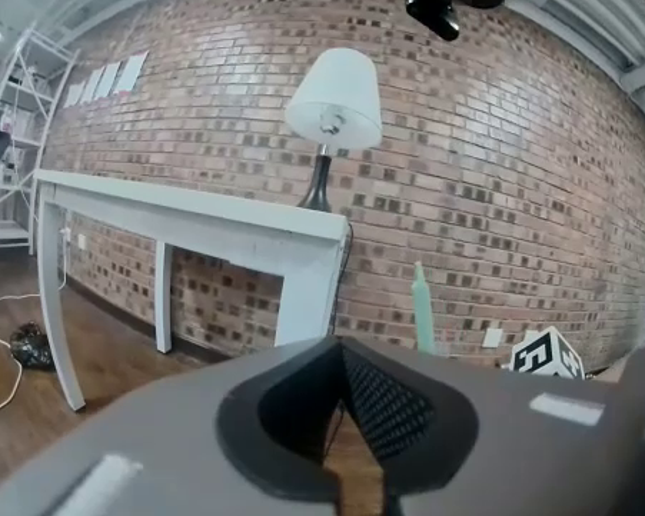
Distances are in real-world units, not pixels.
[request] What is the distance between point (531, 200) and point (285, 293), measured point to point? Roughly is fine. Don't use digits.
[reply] one hundred thirteen centimetres
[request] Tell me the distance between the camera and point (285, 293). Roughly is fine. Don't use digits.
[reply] twenty-four centimetres
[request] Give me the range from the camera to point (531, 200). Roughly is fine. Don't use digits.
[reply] seventy-one centimetres
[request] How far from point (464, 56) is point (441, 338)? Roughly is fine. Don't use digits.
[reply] one hundred thirty-four centimetres
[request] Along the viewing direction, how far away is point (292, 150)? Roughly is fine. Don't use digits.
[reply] seventy-nine centimetres
